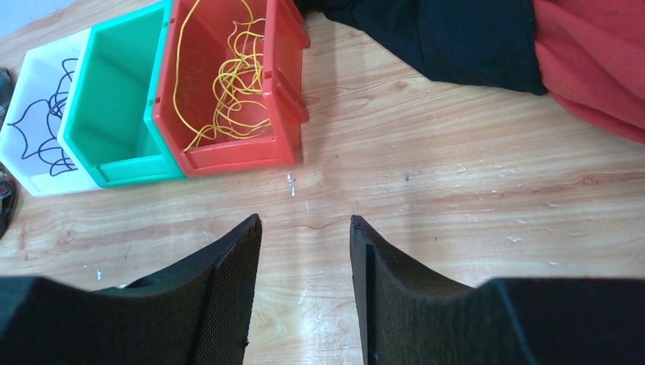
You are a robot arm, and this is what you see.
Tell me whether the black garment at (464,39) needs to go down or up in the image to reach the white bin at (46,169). down
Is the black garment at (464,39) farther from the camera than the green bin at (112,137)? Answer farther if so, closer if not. closer
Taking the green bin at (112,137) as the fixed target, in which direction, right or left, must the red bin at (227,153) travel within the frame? left
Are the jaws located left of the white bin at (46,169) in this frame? no
